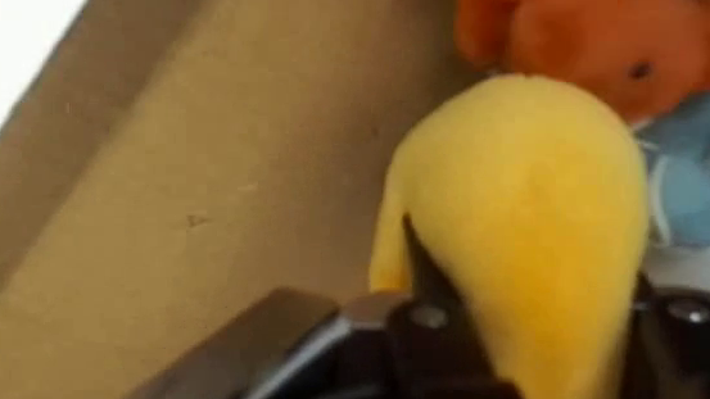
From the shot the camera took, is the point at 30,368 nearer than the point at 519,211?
No

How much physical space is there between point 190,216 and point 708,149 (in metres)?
0.119

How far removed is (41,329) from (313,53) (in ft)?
0.307

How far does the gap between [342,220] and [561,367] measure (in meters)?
0.104

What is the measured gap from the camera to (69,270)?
0.728ft

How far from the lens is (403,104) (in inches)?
8.79

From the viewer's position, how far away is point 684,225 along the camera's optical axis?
0.214 metres

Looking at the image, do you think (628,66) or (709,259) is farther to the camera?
(709,259)

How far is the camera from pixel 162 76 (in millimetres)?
202

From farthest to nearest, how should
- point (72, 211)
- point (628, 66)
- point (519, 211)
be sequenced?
point (72, 211) → point (628, 66) → point (519, 211)

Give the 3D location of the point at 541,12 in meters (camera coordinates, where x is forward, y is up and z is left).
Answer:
(0.177, 0.036, -0.035)

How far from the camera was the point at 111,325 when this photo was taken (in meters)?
0.234

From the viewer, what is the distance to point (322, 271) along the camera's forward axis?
0.244 metres

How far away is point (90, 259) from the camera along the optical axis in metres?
0.222

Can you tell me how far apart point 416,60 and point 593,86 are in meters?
0.051

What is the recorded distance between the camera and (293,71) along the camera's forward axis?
21.0 cm

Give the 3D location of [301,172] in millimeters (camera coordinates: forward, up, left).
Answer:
(225, 7, 13)

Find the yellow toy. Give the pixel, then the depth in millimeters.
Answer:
(525, 163), 149 millimeters
